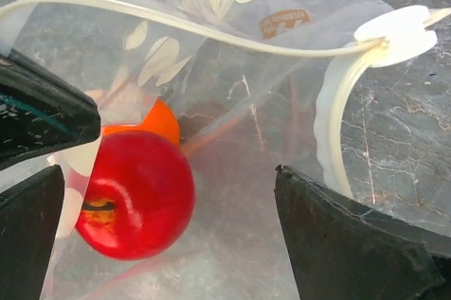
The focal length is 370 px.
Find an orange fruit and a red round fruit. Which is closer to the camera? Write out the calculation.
Orange fruit: at (160, 122), depth ≈ 29.5 cm
Red round fruit: at (139, 198), depth ≈ 20.6 cm
Depths: 20.6 < 29.5
Answer: red round fruit
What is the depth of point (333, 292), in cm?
9.6
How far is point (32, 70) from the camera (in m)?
0.12
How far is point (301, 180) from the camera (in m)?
0.12
